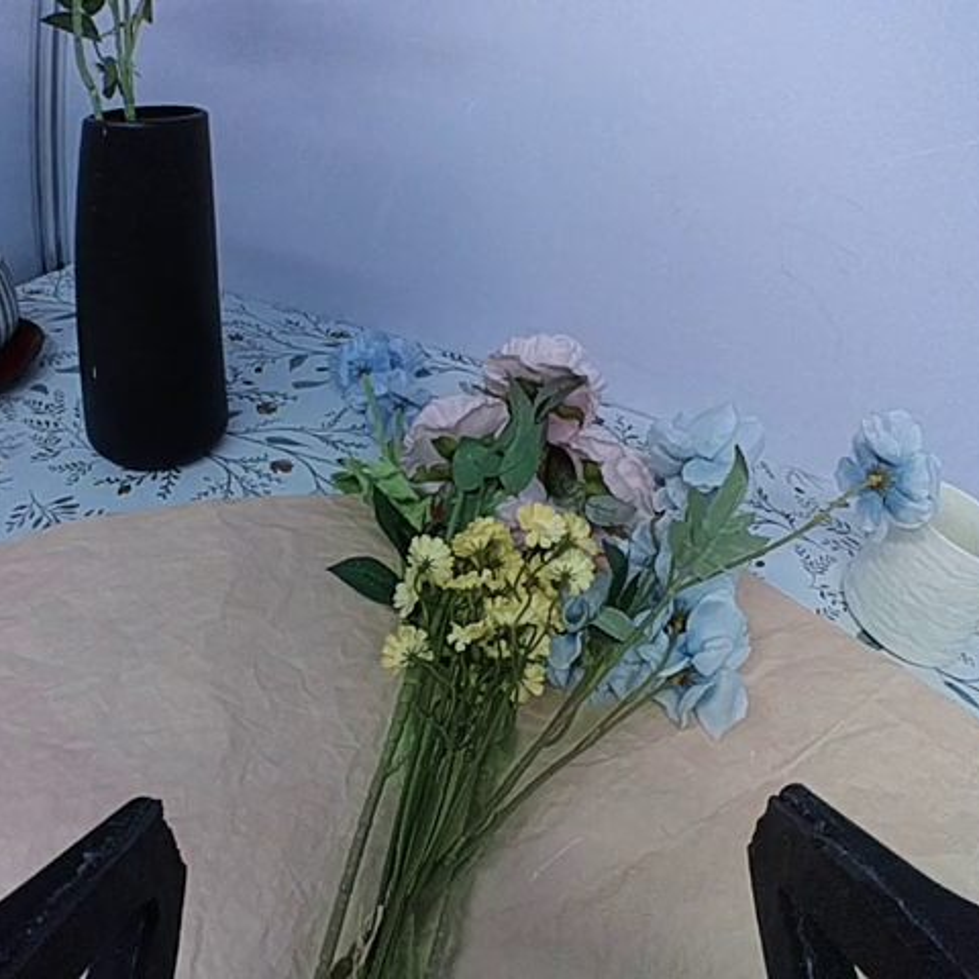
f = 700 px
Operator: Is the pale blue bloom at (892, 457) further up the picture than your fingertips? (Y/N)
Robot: Y.
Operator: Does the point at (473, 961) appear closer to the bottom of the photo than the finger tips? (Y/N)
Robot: Y.
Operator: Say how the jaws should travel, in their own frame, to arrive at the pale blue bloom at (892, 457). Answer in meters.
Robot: 0.220 to the right, 0.030 down and 0.219 forward
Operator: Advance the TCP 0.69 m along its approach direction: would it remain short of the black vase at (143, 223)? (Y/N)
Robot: N.
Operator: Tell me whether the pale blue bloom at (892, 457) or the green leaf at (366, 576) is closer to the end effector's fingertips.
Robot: green leaf
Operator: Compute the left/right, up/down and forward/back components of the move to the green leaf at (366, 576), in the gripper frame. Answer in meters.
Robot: 0.042 to the left, 0.082 down and 0.202 forward
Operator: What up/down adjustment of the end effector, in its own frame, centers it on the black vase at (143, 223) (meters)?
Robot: 0.075 up
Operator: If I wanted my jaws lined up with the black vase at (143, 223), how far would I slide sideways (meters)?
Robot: 0.165 to the left
